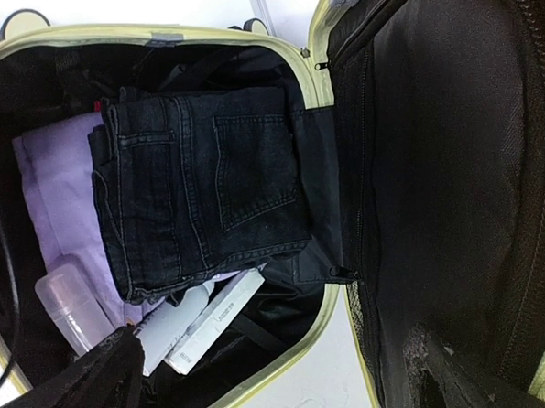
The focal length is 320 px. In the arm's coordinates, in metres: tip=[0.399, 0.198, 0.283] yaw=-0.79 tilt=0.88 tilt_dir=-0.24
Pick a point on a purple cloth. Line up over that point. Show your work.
Purple cloth: pixel (53, 156)
Going straight down, the gripper lands at: (86, 238)
Offset right in the image ≈ -0.030 m
Offset up in the image ≈ 0.079 m
Image right, in the arm's axes = (cos(yaw), sin(yaw)) = (cos(-0.79), sin(-0.79)) = (0.704, -0.710)
Image up, in the arm's axes = (-sin(yaw), cos(yaw)) = (0.710, 0.704)
Move = offset right × image right + offset up × image up = -0.030 × (0.704, -0.710) + 0.079 × (0.710, 0.704) = (0.035, 0.077) m
New position = tip + move = (0.399, 0.198) + (0.035, 0.077) = (0.434, 0.275) m
Length of the move = √(0.035² + 0.077²) = 0.085 m
Lined up to begin with (within 0.02 m)? 0.085 ≥ 0.02, so no
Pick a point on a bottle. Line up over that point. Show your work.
Bottle: pixel (63, 293)
Going straight down, the gripper lands at: (86, 238)
Offset right in the image ≈ -0.032 m
Offset up in the image ≈ -0.048 m
Image right, in the arm's axes = (cos(yaw), sin(yaw)) = (cos(-0.79), sin(-0.79)) = (0.704, -0.710)
Image up, in the arm's axes = (-sin(yaw), cos(yaw)) = (0.710, 0.704)
Move = offset right × image right + offset up × image up = -0.032 × (0.704, -0.710) + (-0.048) × (0.710, 0.704) = (-0.057, -0.011) m
New position = tip + move = (0.399, 0.198) + (-0.057, -0.011) = (0.342, 0.187) m
Length of the move = √((-0.057)² + (-0.011)²) = 0.058 m
Lined up to begin with (within 0.02 m)? 0.058 ≥ 0.02, so no
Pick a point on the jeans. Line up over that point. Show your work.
Jeans: pixel (198, 197)
Going straight down, the gripper lands at: (86, 238)
Offset right in the image ≈ 0.105 m
Offset up in the image ≈ 0.037 m
Image right, in the arm's axes = (cos(yaw), sin(yaw)) = (cos(-0.79), sin(-0.79)) = (0.704, -0.710)
Image up, in the arm's axes = (-sin(yaw), cos(yaw)) = (0.710, 0.704)
Move = offset right × image right + offset up × image up = 0.105 × (0.704, -0.710) + 0.037 × (0.710, 0.704) = (0.100, -0.049) m
New position = tip + move = (0.399, 0.198) + (0.100, -0.049) = (0.499, 0.149) m
Length of the move = √(0.100² + (-0.049)²) = 0.111 m
Lined up to begin with (within 0.02 m)? 0.111 ≥ 0.02, so no
